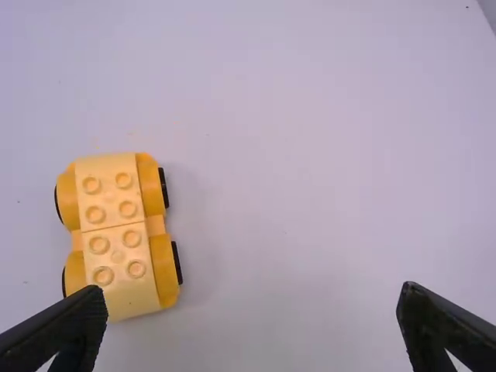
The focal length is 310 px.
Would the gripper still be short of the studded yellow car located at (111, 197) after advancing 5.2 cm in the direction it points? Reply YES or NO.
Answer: YES
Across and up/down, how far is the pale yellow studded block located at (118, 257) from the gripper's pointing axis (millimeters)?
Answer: left: 67 mm; down: 25 mm
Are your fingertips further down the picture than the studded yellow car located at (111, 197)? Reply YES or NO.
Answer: YES
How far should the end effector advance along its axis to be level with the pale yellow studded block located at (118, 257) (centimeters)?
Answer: ~5.2 cm
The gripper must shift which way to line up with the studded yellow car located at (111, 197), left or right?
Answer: left
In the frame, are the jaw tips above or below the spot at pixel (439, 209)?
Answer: below
